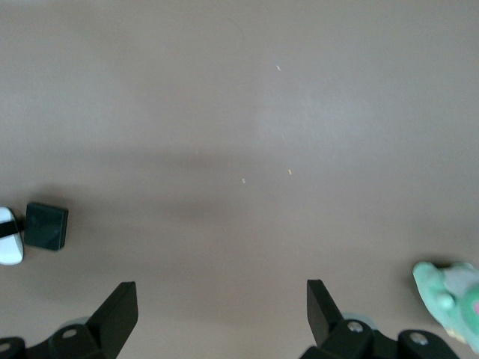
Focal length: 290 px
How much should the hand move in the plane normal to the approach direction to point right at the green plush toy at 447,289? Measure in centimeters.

33.3cm right, then 14.1cm down

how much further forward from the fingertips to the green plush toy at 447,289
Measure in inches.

10.3in

